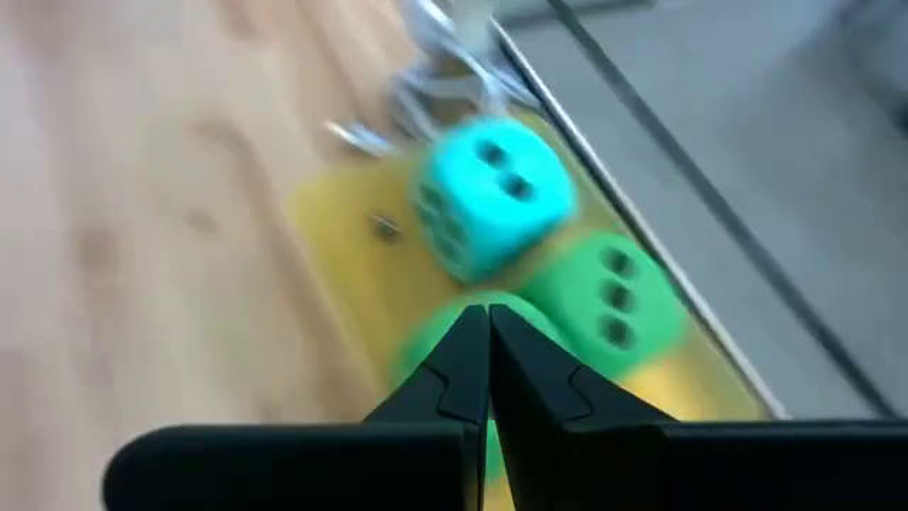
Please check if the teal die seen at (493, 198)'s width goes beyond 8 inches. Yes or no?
No
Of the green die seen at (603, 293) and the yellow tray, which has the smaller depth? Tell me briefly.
Should be the green die.
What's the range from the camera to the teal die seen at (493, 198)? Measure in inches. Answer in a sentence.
The teal die seen at (493, 198) sits about 10.7 inches away.
